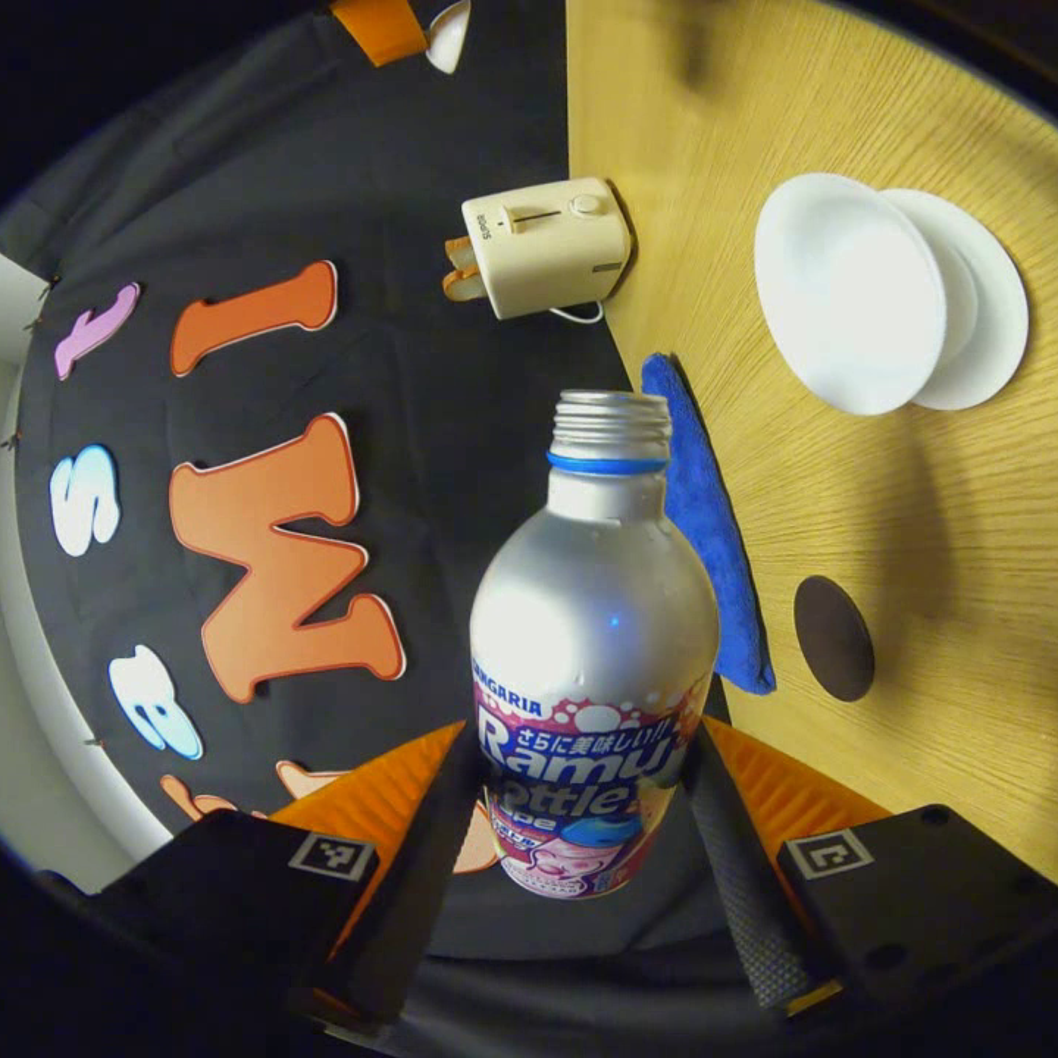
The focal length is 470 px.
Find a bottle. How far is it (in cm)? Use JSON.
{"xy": [594, 626], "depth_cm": 8.7}
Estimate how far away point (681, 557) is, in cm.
9.9
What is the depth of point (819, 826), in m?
0.07
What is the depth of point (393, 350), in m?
0.54
